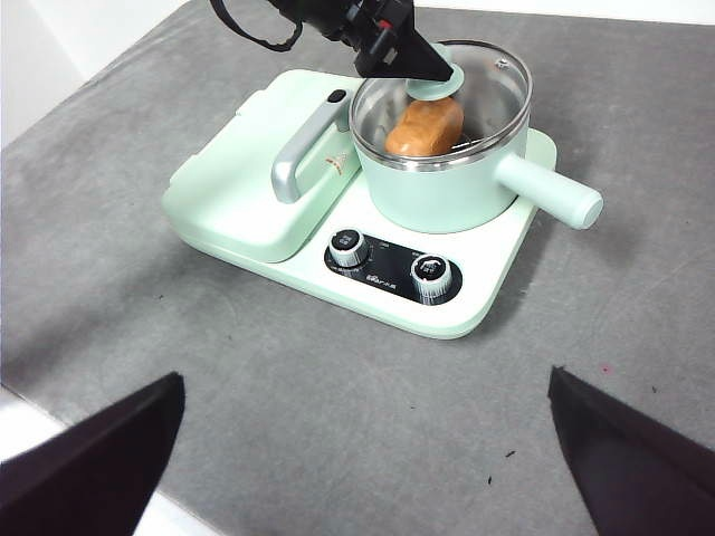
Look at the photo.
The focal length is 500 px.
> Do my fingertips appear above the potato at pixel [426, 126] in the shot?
No.
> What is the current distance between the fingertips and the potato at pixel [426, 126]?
342 millimetres.
